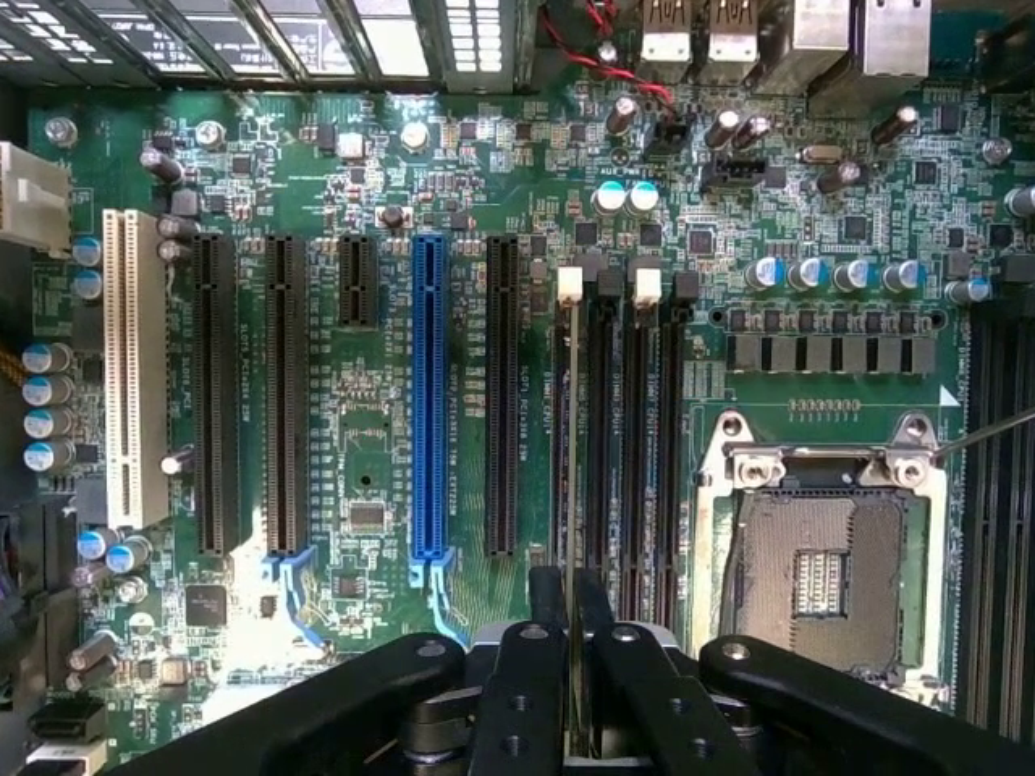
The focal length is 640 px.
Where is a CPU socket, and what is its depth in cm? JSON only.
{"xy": [825, 558], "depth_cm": 18.8}
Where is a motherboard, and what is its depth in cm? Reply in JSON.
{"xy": [374, 194], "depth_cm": 18.3}
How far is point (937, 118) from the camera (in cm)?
18.4
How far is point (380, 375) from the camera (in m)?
0.18
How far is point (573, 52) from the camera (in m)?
0.17
